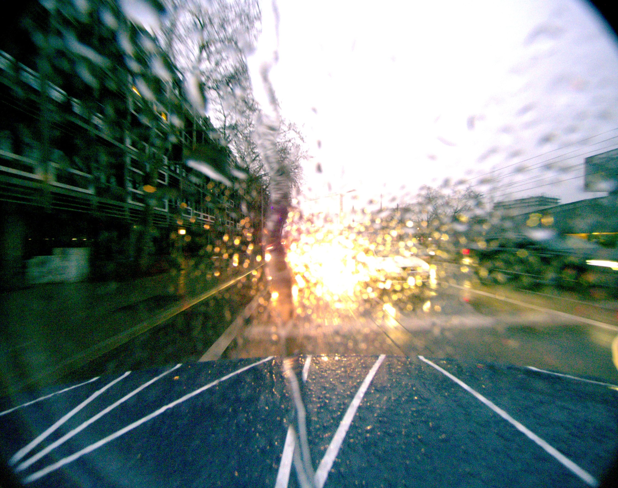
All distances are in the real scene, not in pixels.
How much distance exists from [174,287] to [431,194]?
284 feet

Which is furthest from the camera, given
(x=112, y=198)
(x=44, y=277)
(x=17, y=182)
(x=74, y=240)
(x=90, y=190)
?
(x=74, y=240)

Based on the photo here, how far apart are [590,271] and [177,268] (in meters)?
16.1

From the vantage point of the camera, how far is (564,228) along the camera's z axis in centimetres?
3408

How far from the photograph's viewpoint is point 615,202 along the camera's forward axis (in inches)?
1116

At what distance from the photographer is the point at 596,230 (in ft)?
99.4

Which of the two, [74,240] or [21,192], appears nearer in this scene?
[21,192]

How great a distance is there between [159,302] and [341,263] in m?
14.6

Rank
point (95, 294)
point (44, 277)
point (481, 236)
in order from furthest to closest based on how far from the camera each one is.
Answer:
point (481, 236) > point (44, 277) > point (95, 294)

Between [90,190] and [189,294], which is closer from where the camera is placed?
[189,294]

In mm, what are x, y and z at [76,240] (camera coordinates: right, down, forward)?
(-18587, -500, 17276)

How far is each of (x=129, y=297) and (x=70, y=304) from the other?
1189 millimetres

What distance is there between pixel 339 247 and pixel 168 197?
17081 mm

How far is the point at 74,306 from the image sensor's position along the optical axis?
5.59 m

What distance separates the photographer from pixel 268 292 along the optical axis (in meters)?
7.65

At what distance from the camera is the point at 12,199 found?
9.98 metres

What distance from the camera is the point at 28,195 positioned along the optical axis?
10583 mm

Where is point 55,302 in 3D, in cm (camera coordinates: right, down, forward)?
(-699, 154, 594)

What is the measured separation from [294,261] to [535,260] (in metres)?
8.86

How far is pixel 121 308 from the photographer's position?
5.46 meters

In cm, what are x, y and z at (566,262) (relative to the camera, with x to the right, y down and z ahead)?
(700, 44, 593)

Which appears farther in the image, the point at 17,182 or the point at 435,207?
the point at 435,207

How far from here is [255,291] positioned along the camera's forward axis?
787 centimetres
